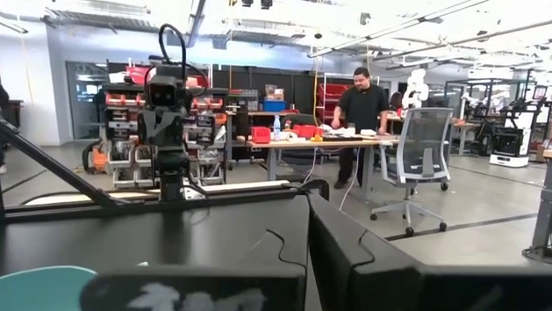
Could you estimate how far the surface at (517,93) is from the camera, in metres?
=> Depth: 4.486 m.
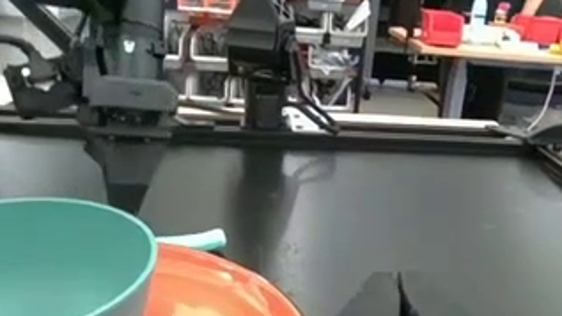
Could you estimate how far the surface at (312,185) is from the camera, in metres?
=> Depth: 0.602 m.
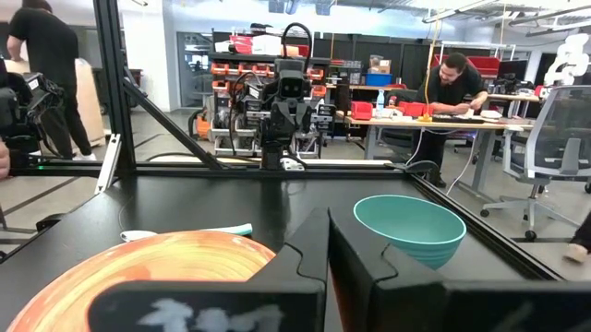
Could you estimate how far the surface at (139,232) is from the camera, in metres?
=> Depth: 0.452 m.
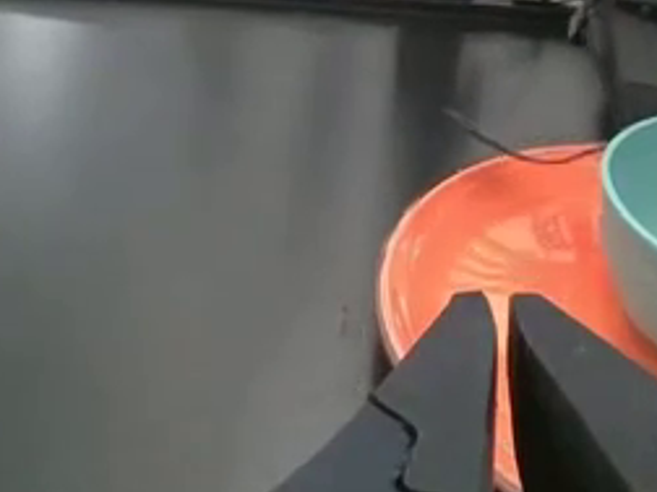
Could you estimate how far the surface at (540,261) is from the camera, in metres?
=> Depth: 0.379 m.
